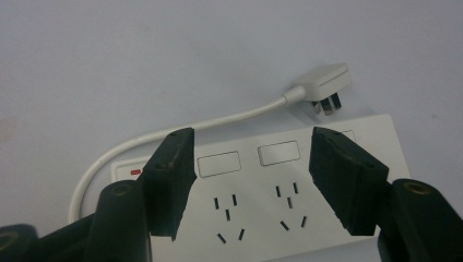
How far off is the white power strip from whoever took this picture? 16.5 cm.
